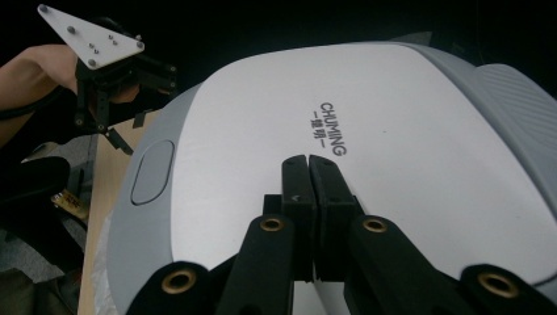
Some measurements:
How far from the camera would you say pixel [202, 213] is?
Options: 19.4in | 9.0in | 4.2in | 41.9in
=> 4.2in
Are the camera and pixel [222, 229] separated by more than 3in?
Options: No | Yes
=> Yes
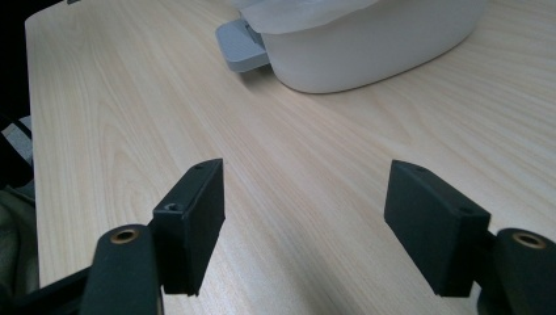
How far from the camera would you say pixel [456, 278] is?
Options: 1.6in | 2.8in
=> 2.8in
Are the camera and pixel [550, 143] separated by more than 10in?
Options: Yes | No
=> No
